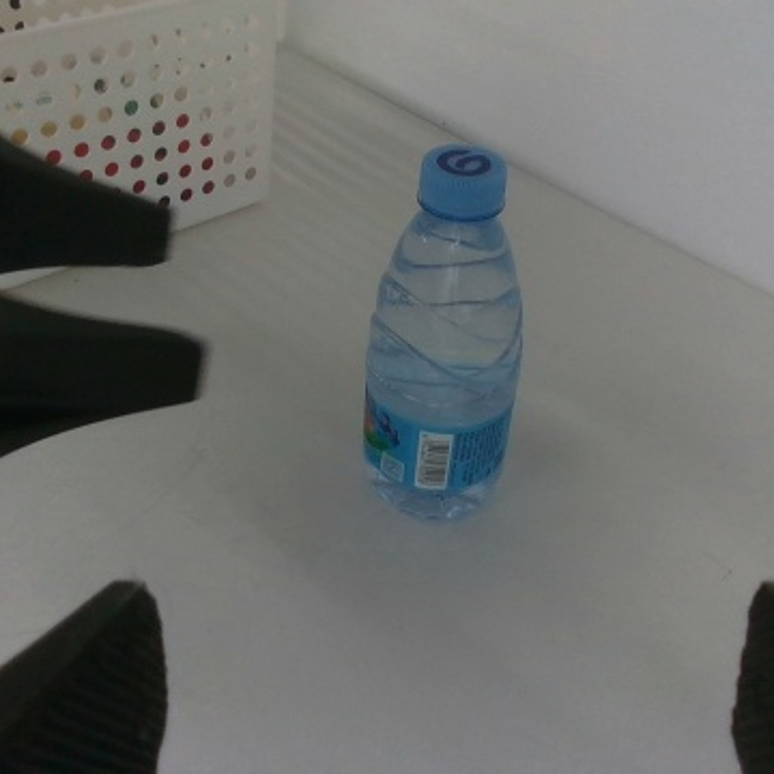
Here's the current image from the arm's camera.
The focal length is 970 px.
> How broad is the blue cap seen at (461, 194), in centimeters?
About 3.0cm
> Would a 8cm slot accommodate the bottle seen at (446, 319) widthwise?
Yes
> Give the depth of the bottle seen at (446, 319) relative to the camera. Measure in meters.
About 0.366m
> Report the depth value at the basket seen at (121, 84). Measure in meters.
About 0.513m
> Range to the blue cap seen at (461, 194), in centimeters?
About 33.9cm
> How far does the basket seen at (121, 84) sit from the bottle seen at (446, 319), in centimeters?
About 25.8cm
